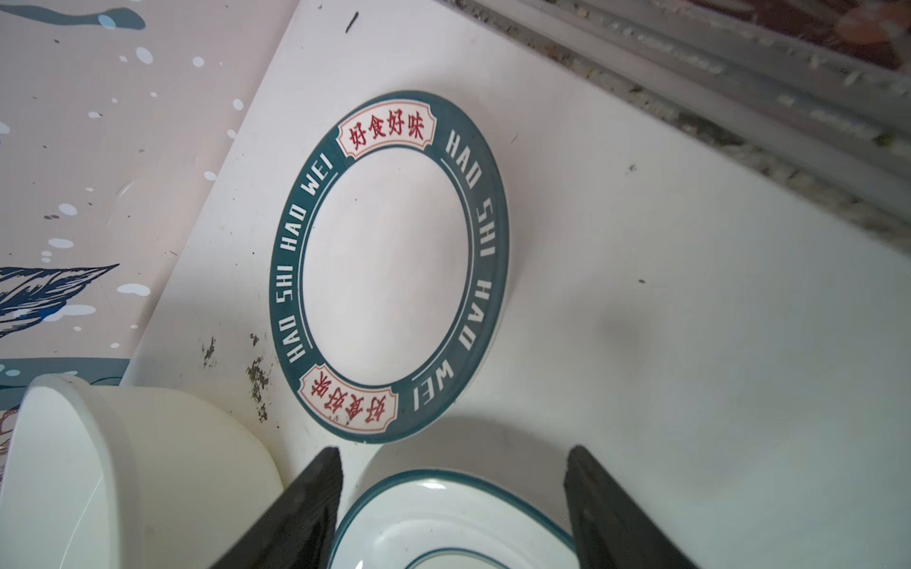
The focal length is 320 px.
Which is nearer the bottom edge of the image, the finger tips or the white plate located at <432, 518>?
the white plate located at <432, 518>
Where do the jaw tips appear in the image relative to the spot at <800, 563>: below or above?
above
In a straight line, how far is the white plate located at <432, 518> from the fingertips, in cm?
8.3 cm
